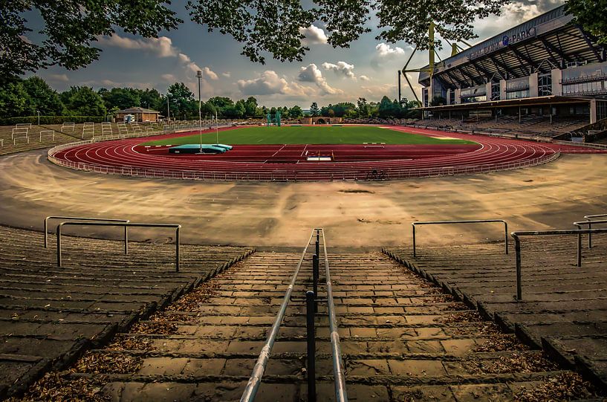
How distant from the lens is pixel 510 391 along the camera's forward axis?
11.1 ft

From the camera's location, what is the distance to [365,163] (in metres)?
41.6

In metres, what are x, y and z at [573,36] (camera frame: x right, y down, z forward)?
(48.35, -29.36, 67.19)

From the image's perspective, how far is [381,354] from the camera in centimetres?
425

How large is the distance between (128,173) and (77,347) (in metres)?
37.5

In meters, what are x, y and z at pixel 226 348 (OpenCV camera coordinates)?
(-0.92, 1.78, 4.52)

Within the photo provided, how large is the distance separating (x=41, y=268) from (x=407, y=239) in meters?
14.3

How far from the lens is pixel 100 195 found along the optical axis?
1092 inches

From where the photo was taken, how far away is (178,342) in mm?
4629

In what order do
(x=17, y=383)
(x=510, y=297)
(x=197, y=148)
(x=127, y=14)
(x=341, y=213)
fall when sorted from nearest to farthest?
(x=17, y=383)
(x=510, y=297)
(x=127, y=14)
(x=341, y=213)
(x=197, y=148)

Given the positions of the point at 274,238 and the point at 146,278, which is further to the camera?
the point at 274,238

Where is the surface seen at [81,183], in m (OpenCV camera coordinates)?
(-19.40, -1.56, 32.81)

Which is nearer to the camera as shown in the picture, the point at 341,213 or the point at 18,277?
the point at 18,277

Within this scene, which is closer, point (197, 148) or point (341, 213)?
point (341, 213)

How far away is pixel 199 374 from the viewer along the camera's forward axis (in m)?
3.76

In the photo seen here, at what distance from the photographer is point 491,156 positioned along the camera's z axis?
1921 inches

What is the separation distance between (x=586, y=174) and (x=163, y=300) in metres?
39.5

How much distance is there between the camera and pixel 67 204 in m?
24.8

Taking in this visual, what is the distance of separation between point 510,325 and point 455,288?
2.40 metres

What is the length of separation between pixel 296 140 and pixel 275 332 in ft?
247

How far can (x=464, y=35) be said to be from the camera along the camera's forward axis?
11742 mm

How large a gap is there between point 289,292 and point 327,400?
109 cm

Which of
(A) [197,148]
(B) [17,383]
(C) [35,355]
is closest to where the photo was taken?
(B) [17,383]
